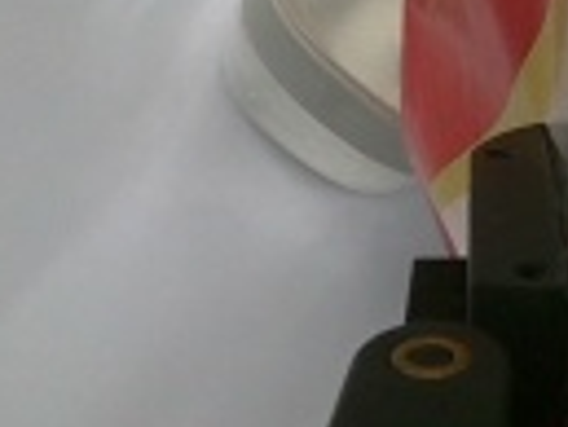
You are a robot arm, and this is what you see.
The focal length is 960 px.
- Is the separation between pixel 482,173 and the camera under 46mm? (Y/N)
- N
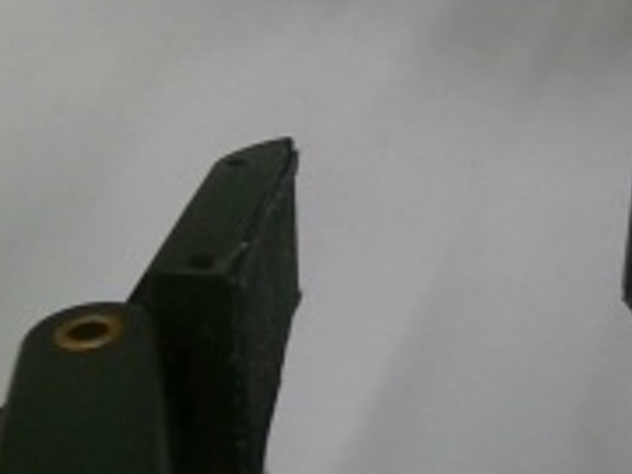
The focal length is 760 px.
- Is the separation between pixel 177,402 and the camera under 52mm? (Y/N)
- N
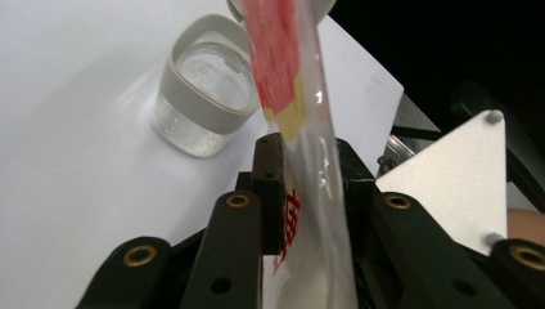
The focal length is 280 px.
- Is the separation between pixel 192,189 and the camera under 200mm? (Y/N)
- N
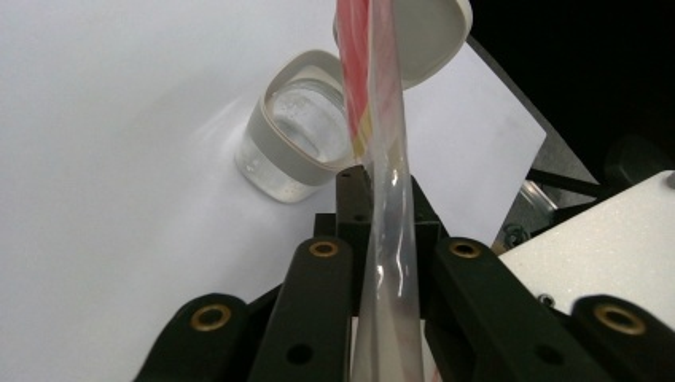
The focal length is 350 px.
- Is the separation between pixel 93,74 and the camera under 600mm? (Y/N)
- Y
